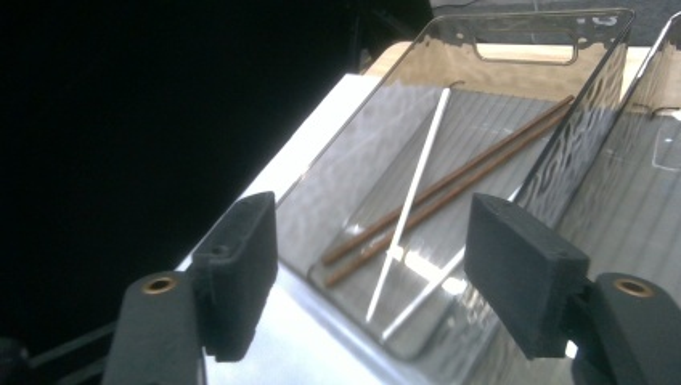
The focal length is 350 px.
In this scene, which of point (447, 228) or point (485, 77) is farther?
point (485, 77)

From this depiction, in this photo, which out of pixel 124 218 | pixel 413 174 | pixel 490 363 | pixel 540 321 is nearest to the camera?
pixel 540 321

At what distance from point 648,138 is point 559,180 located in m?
0.083

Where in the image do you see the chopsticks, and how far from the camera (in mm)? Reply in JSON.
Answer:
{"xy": [437, 193], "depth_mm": 296}

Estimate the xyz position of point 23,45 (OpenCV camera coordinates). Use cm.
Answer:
(-61.3, -28.5, 67.3)

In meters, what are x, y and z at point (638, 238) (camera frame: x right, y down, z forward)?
(0.183, 0.028, 0.212)

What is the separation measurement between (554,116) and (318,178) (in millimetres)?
200

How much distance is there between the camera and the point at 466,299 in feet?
0.552

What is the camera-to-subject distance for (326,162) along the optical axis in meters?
0.291

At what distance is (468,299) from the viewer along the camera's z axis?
0.552 feet

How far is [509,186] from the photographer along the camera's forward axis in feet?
0.884

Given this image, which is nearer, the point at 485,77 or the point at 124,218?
the point at 485,77

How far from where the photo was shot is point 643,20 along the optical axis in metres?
1.105

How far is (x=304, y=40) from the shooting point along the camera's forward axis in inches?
45.33

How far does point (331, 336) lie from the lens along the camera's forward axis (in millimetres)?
269

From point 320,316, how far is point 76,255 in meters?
0.843

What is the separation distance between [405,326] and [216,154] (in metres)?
0.898

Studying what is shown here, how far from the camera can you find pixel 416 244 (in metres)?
0.278
